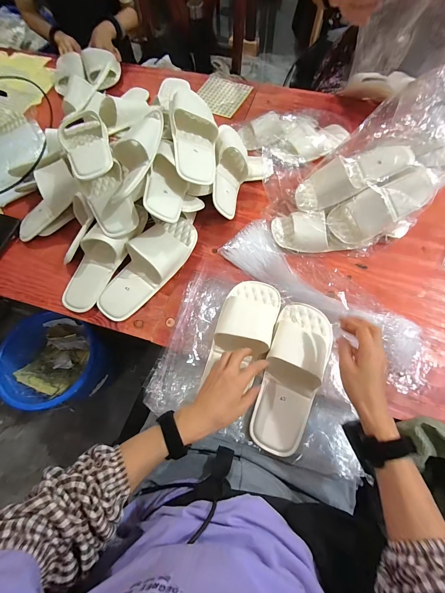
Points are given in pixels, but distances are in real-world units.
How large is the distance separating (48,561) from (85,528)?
0.121 ft

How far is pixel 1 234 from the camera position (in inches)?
27.55

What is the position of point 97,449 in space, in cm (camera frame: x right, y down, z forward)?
(-16.1, 19.7, 33.8)

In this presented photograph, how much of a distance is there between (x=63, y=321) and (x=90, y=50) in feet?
2.913

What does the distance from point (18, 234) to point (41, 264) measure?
0.373 feet

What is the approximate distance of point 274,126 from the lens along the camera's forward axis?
0.708m

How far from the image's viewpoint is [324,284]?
566mm

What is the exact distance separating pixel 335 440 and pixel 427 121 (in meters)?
0.614

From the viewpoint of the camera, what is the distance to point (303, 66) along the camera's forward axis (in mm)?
1299

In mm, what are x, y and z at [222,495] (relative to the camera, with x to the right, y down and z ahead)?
(0, 264, 348)

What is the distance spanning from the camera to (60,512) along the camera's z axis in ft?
0.886

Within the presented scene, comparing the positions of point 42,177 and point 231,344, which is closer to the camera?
point 231,344

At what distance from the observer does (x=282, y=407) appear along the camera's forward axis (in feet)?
1.520

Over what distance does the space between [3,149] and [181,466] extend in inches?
37.70

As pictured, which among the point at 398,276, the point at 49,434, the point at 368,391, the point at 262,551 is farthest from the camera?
the point at 49,434

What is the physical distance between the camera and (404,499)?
0.985 ft

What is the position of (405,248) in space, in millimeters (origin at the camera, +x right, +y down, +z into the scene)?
(417, -109, 597)

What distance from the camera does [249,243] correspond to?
23.44 inches

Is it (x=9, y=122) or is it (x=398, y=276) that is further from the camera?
(x=9, y=122)

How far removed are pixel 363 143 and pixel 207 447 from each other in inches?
27.40

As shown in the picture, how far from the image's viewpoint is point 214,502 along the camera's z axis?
33.5 centimetres

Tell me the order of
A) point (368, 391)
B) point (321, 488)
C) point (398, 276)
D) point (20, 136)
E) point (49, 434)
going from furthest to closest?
point (49, 434) > point (20, 136) > point (398, 276) > point (321, 488) > point (368, 391)

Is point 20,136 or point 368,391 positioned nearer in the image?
point 368,391
